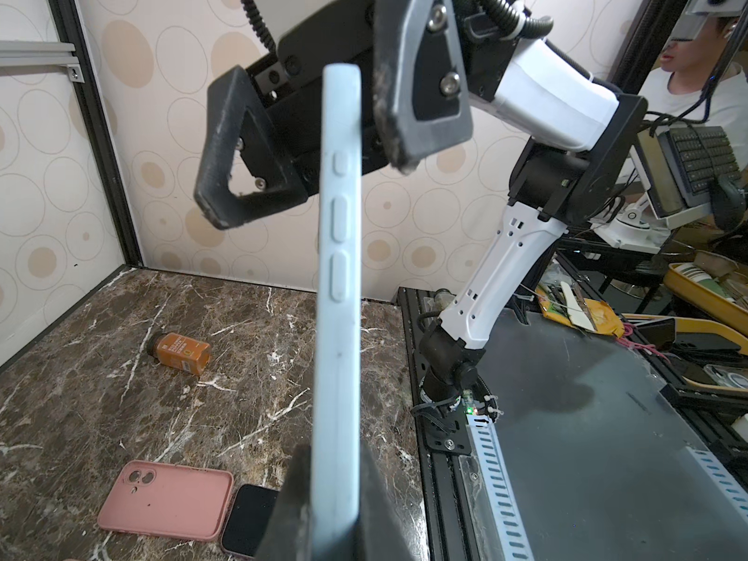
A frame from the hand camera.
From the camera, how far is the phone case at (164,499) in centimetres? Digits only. 40.5
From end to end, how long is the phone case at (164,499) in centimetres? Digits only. 15.1
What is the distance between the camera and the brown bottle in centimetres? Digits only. 54.3
